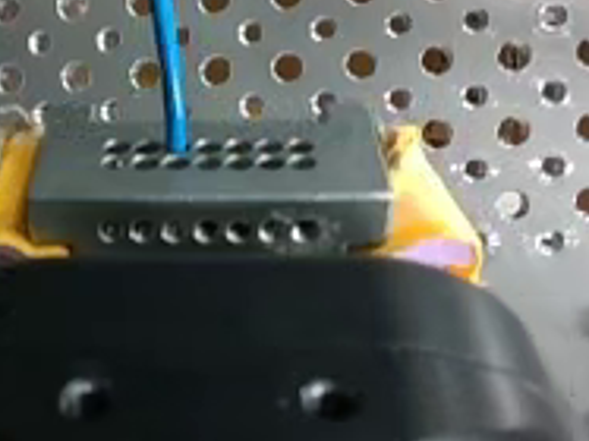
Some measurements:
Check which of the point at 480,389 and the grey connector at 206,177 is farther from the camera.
the grey connector at 206,177

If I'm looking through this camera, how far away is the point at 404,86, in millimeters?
about 263 millimeters

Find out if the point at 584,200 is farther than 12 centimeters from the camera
yes

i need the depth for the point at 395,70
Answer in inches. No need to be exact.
about 10 inches

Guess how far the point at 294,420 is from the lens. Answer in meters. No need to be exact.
about 0.07 meters

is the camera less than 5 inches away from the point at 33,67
no

